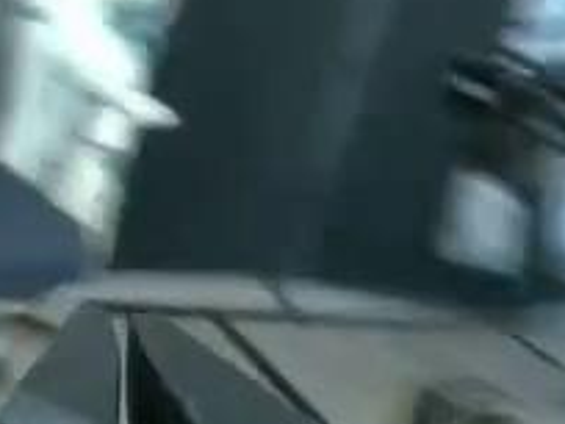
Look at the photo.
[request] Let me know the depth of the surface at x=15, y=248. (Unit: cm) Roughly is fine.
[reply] around 163cm
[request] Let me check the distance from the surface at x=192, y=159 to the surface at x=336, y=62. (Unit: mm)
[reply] around 534mm
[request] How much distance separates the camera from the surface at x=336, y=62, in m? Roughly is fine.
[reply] around 2.86m
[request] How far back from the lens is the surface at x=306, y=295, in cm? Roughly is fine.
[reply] around 309cm
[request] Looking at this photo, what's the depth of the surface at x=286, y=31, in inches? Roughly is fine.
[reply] around 108in
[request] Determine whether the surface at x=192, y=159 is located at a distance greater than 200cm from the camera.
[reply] yes
